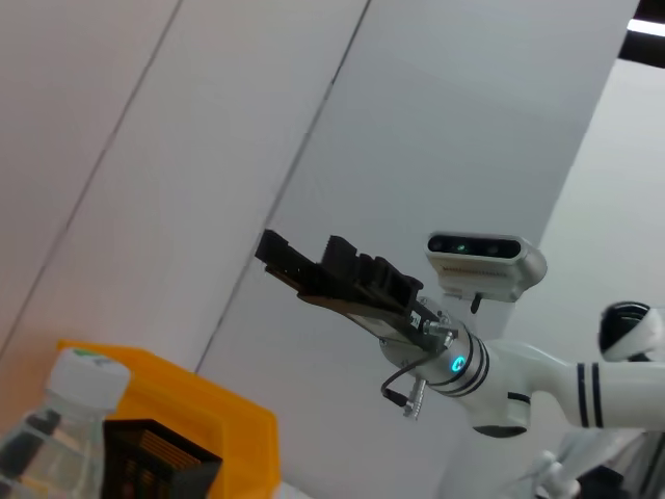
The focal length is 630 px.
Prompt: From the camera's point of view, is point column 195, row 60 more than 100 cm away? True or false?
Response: False

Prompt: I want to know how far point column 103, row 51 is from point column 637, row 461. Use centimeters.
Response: About 191.4 cm

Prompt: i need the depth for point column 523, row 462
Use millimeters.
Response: About 2388 mm

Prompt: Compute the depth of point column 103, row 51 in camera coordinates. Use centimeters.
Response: About 57.1 cm

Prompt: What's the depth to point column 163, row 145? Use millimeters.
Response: About 696 mm

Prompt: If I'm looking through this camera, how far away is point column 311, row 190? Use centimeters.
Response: About 99.0 cm

